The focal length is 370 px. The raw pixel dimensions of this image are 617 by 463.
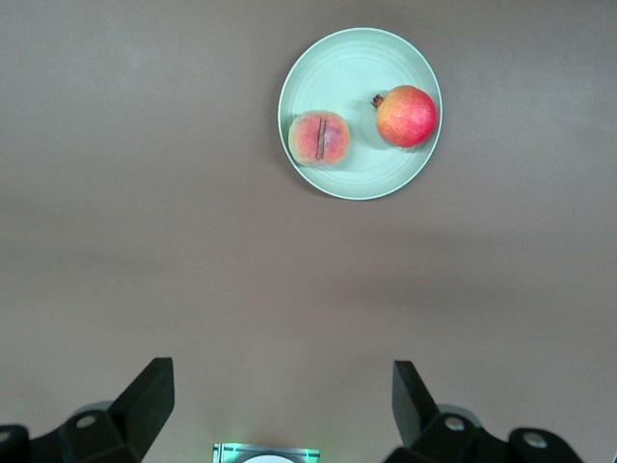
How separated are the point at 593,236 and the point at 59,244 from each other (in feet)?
2.730

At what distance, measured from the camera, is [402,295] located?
23.70 inches

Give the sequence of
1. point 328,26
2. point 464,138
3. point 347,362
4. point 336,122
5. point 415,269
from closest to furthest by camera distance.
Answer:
point 336,122 < point 328,26 < point 464,138 < point 415,269 < point 347,362

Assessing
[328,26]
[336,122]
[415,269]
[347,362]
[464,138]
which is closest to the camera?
[336,122]

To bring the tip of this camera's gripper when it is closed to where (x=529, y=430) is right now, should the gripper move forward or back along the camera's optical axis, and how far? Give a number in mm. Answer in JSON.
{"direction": "back", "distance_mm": 64}

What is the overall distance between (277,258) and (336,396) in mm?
274

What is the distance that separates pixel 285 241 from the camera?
0.575m

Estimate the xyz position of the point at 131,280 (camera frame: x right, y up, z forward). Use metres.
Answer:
(-0.282, -0.074, 0.583)

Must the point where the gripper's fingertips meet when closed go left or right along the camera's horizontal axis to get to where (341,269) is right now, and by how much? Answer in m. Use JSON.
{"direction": "right", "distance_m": 0.059}

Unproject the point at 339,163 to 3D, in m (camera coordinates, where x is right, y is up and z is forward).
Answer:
(0.042, 0.101, 0.543)

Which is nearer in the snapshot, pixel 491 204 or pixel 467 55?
pixel 467 55

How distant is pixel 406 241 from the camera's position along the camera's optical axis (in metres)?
0.580

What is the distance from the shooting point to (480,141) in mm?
545

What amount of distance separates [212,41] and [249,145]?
14.3cm

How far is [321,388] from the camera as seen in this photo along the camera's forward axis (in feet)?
2.110

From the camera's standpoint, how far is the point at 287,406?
65.0 cm

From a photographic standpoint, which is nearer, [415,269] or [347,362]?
[415,269]

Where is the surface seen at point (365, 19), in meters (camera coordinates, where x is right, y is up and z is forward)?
(0.074, 0.288, 0.500)

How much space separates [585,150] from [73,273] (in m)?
0.803

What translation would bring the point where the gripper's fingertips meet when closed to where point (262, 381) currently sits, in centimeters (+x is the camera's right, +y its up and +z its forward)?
(-7.2, -19.4, 47.3)

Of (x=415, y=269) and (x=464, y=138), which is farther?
(x=415, y=269)

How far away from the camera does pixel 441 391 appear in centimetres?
64.8

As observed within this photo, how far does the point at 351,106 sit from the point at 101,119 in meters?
0.352

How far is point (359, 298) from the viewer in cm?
60.2

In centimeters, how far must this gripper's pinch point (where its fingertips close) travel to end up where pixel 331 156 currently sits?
32.7

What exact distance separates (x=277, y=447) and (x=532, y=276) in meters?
0.531

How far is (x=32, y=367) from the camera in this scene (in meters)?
0.617
